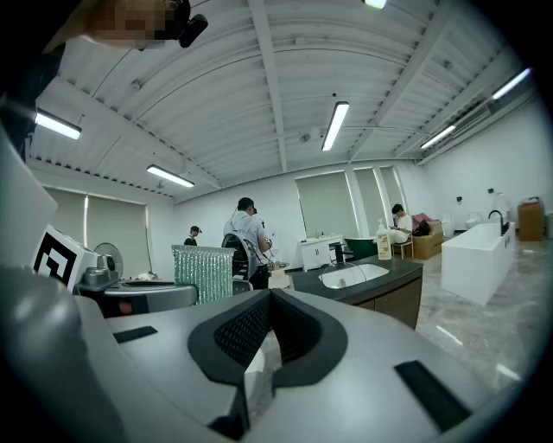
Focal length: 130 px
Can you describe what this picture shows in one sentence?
It is a wide fisheye view over a grey gripper into a bright white room with a few people in the background, a dark counter with a white sink, a white island-like unit with a black faucet, and strip lights on the ceiling.
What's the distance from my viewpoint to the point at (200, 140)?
Roughly 1.73 metres.
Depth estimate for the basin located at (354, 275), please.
Approximately 0.82 metres.
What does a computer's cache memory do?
It stores frequently used data close to the processor so it can be accessed more quickly.
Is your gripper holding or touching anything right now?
No, your gripper doesn't appear to be holding or touching anything.
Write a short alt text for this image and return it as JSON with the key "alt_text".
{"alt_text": "Fisheye view from a gripper of a white-walled room with people, a dark counter with a sink, and long ceiling lights"}
